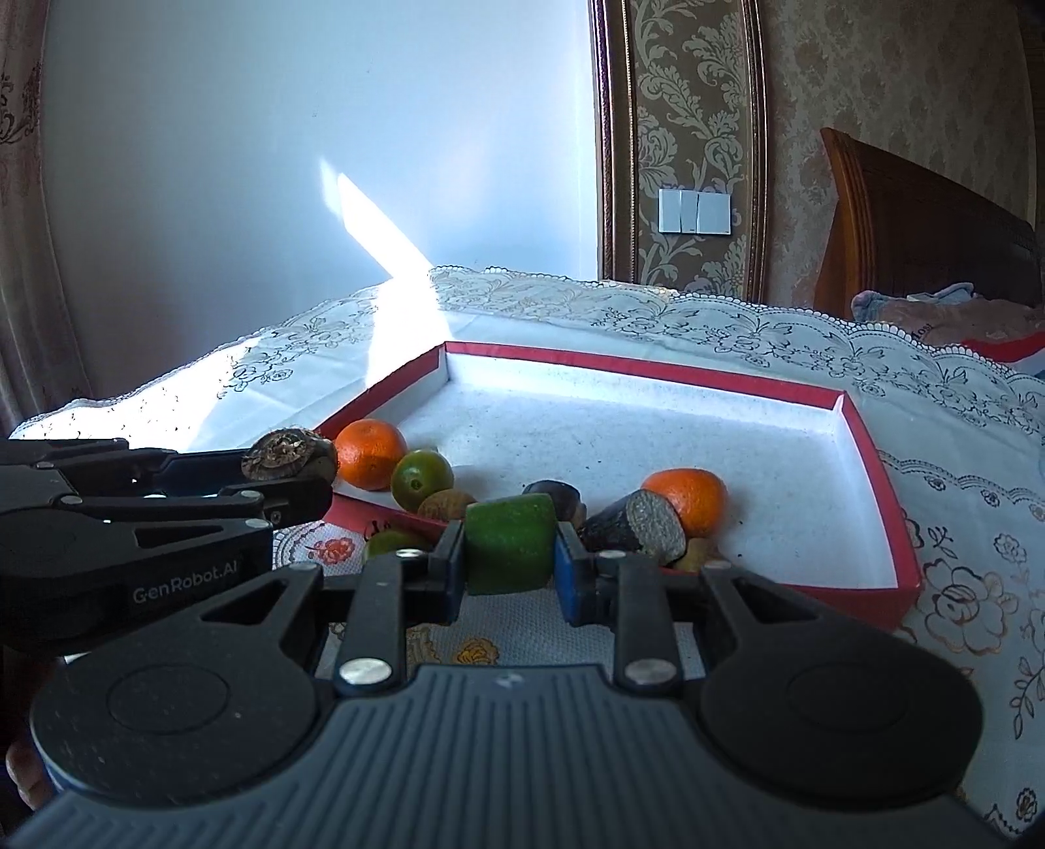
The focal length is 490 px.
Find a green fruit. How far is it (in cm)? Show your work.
Position in the image: (422, 473)
Endpoints: (392, 495), (445, 459)
Span in pixels = √((445 - 392)² + (495 - 459)²) = 64 px
True span ≈ 3.3 cm
Distance from the camera = focal length × true span / span in pixels = 490 × 3.3 / 64 = 25.3 cm
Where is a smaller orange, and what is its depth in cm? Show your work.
Position in the image: (371, 446)
Endpoints: (350, 484), (383, 421)
Span in pixels = √((383 - 350)² + (484 - 421)²) = 71 px
True span ≈ 4.1 cm
Distance from the camera = focal length × true span / span in pixels = 490 × 4.1 / 71 = 28.3 cm
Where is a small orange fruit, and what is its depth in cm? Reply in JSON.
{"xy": [694, 494], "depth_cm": 19.9}
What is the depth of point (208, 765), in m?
0.03
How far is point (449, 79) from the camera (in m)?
0.76
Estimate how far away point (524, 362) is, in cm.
36.8
